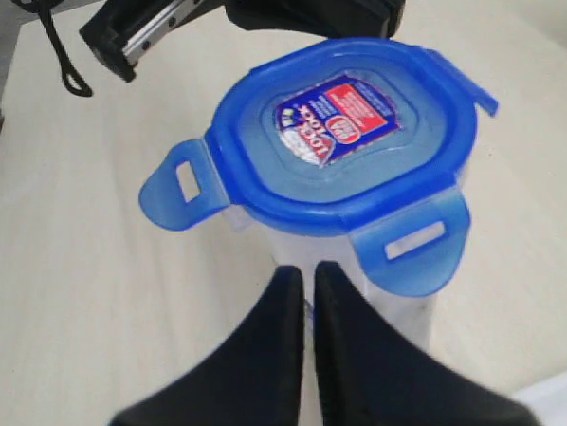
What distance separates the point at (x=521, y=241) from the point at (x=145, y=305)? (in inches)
10.2 inches

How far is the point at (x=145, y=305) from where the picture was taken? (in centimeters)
33.2 centimeters

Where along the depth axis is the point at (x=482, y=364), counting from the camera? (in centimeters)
26.9 centimeters

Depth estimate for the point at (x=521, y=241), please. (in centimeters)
31.2 centimeters

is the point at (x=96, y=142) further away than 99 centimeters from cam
No

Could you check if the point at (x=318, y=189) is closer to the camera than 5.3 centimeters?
No

